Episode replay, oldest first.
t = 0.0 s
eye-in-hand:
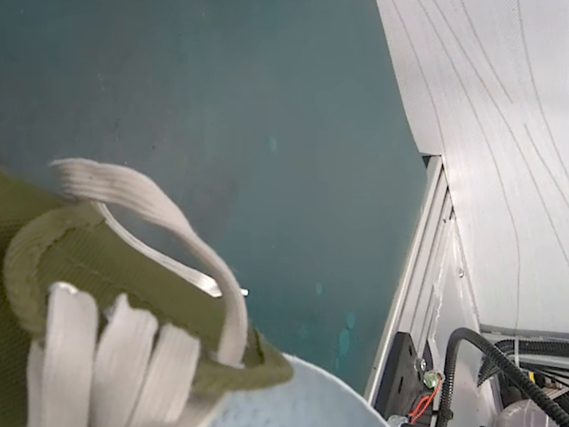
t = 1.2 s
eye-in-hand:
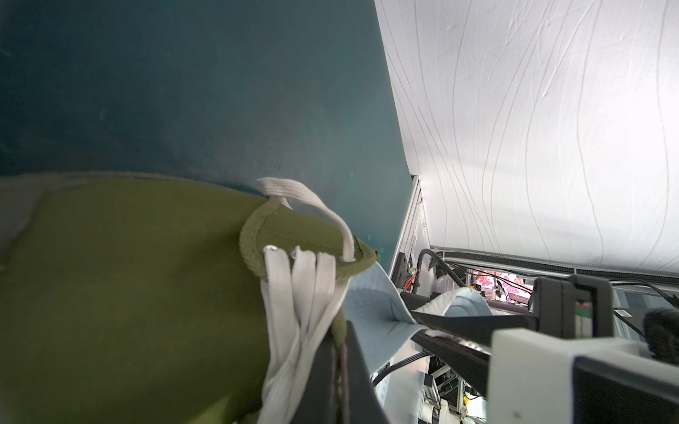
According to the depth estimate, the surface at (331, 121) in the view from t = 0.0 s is 0.396 m from the camera.
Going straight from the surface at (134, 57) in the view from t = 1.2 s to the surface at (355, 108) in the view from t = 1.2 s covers 0.237 m.
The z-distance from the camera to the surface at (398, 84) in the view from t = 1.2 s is 0.471 m.
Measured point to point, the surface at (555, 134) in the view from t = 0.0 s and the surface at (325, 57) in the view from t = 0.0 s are 0.291 m apart.
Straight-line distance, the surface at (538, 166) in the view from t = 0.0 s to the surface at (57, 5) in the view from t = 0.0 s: 0.533 m.
